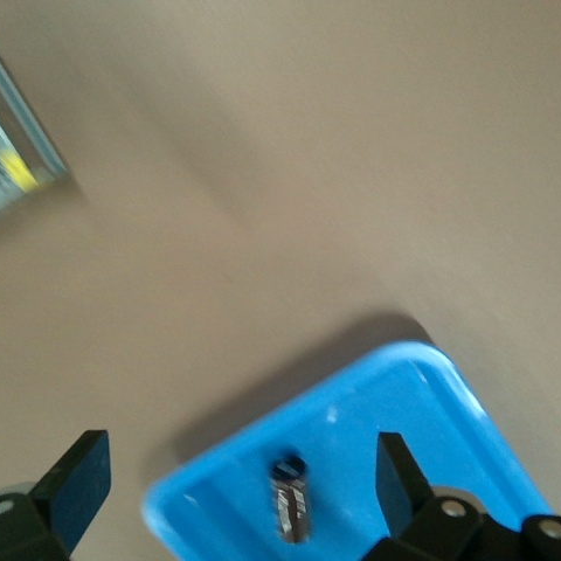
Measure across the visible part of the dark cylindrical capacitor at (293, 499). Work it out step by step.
Physical size: about 2.6 cm
Opposite edges: (274, 501), (308, 498)
Apparent size = sqrt((308 - 274)^2 + (501 - 498)^2) = 34 px
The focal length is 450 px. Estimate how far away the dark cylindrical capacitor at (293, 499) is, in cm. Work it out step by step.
Depth = focal length * physical size / apparent size = 450 * 2.6 / 34 = 34.4 cm
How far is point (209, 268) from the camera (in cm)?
31.8
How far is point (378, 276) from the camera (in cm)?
31.5
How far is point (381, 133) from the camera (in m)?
0.29
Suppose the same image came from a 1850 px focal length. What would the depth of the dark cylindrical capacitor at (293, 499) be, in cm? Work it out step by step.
Depth = focal length * physical size / apparent size = 1850 * 2.6 / 34 = 141.5 cm
